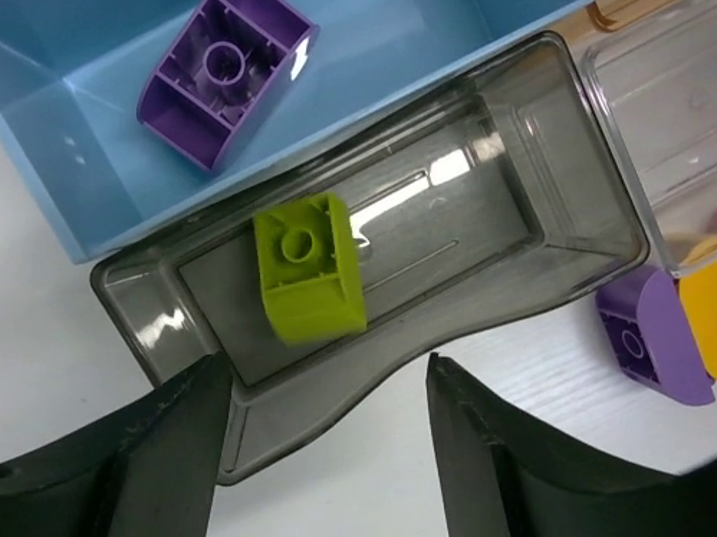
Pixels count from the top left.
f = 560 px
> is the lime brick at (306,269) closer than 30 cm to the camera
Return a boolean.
true
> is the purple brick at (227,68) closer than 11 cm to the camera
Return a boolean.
false
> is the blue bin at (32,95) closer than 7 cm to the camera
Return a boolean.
false
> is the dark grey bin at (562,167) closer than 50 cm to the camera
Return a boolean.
true
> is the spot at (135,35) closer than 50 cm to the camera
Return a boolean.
true
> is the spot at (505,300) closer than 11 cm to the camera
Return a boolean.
false
